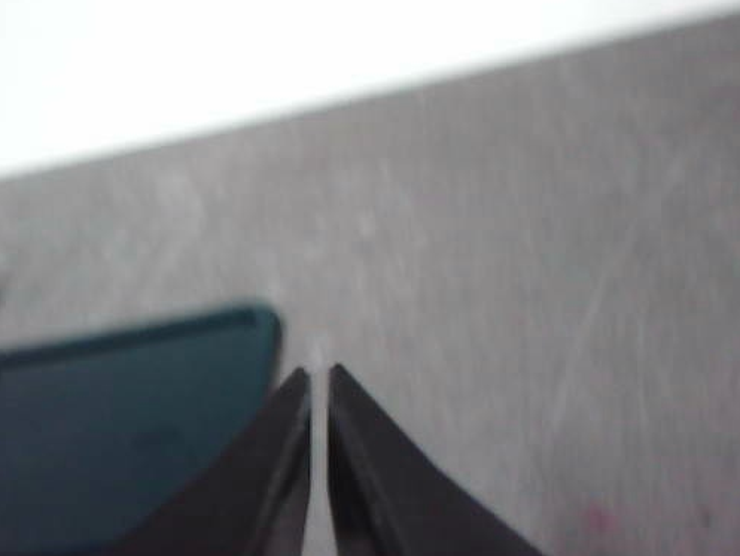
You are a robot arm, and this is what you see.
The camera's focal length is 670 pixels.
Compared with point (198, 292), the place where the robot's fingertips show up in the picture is lower.
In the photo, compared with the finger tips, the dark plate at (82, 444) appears lower.
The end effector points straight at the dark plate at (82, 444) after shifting 12.5 cm to the left and 16.6 cm down.
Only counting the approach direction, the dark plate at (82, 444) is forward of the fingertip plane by 18.9 cm.
